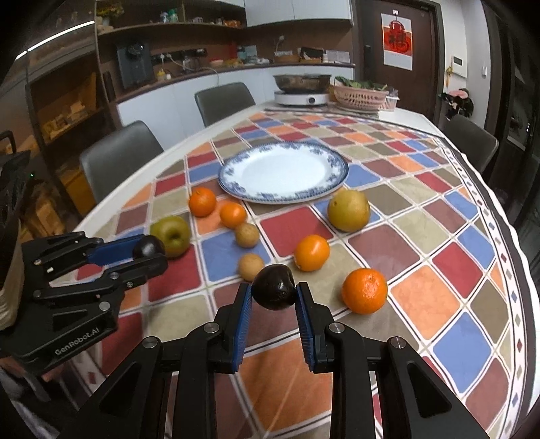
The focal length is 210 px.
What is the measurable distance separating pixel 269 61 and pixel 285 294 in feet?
7.960

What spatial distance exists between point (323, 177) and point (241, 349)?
293 mm

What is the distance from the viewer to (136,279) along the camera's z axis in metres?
0.115

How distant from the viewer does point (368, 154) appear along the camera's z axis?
15.02 inches

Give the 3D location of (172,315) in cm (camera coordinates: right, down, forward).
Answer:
(-9.8, 8.0, 17.4)

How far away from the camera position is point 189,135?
3.719 feet

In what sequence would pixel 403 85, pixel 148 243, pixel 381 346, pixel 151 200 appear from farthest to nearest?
pixel 403 85 > pixel 151 200 > pixel 148 243 > pixel 381 346

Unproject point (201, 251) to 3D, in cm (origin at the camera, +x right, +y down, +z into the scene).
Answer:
(-8.3, 2.2, 23.1)

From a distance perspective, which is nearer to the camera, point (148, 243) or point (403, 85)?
point (148, 243)

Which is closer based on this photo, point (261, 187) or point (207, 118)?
point (261, 187)

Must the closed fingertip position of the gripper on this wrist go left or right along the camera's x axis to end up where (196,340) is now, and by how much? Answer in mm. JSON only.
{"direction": "left", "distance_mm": 29}

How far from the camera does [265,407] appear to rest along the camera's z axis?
0.373 feet

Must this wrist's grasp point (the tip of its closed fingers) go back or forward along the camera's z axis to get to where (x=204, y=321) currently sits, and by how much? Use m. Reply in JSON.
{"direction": "forward", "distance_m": 0.040}

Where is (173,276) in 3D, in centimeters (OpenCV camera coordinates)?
(-11.1, 4.8, 20.8)

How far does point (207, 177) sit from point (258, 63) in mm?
2040

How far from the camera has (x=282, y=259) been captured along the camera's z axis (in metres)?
0.214

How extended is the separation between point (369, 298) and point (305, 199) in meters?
0.154

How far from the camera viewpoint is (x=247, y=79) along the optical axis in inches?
57.15

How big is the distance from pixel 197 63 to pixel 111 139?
3.804ft

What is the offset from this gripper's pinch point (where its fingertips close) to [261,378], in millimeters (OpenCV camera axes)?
(-10, 75, 2)

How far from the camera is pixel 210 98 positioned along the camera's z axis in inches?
32.15

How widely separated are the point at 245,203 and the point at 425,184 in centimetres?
31.7

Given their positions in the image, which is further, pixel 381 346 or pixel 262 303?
pixel 262 303

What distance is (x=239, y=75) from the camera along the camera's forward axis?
4.423 ft

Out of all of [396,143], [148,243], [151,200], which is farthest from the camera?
[396,143]

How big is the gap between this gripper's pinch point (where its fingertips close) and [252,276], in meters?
0.060

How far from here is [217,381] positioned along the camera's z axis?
13.0cm
